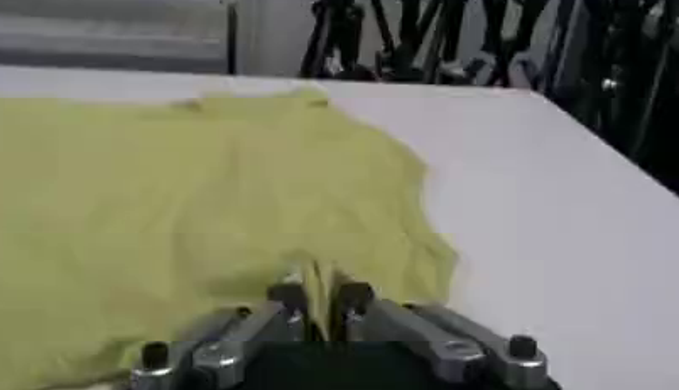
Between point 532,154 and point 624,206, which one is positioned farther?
point 532,154

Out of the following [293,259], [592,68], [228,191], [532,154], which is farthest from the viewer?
[592,68]

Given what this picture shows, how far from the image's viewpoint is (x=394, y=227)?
0.437 metres

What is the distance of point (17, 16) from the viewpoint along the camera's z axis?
1194 mm

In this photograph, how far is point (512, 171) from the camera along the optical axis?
558mm

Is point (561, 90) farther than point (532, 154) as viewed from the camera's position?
Yes

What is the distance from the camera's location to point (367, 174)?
1.660 ft

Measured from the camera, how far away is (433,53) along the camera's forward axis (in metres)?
1.312

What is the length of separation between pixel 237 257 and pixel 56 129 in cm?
28.8

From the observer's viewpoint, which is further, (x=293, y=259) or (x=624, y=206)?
(x=624, y=206)

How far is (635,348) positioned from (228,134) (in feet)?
1.285

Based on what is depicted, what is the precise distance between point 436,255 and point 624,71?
1.190 metres

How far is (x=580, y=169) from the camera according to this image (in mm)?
577

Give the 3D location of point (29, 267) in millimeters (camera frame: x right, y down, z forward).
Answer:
(-203, 47, 355)

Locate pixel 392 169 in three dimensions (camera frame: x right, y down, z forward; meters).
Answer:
(0.048, -0.024, 0.520)

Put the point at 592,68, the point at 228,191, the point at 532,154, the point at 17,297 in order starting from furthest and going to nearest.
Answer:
1. the point at 592,68
2. the point at 532,154
3. the point at 228,191
4. the point at 17,297

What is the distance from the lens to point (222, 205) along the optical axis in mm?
440

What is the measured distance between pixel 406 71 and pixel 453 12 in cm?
18.0

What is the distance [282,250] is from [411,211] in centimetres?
12.1

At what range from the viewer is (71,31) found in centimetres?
112.5

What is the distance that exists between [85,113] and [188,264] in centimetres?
30.1

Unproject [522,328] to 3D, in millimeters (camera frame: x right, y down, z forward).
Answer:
(112, 82, 353)

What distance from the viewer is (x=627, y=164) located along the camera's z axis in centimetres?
59.7
